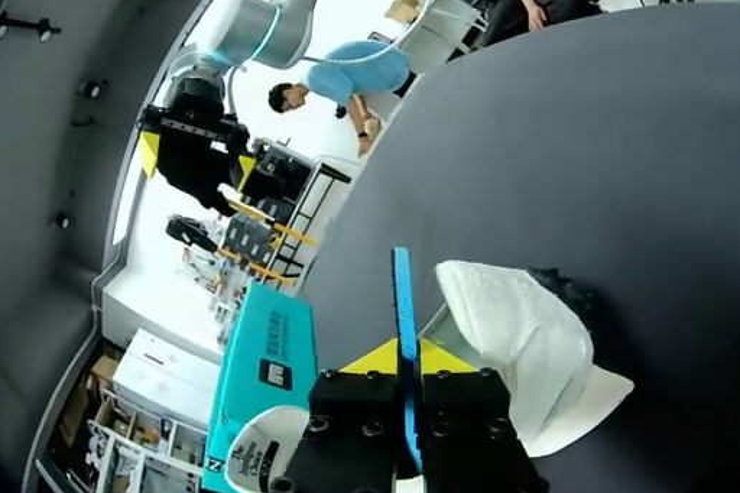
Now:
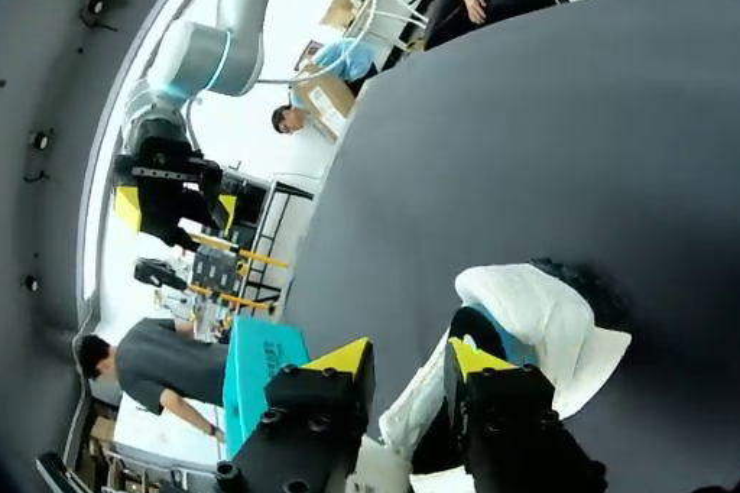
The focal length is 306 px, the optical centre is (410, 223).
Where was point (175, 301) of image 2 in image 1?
[203, 261]
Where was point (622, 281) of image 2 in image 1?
[631, 312]
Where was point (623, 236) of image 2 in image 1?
[642, 262]
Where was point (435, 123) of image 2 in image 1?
[474, 121]
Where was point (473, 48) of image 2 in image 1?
[523, 50]
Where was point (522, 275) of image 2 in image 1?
[508, 281]
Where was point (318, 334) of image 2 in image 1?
[330, 316]
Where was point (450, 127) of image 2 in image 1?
[486, 127]
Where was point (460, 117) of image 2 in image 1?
[498, 117]
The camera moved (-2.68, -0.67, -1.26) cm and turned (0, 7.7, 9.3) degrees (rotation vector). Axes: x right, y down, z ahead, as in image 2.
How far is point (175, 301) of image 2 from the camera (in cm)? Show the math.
Same point in image 1: (203, 261)
Lens distortion: too large to triangulate
Estimated depth ~ 255.3 cm
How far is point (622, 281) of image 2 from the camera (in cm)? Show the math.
Same point in image 1: (631, 312)
Lens distortion: too large to triangulate
Estimated depth ~ 16.9 cm
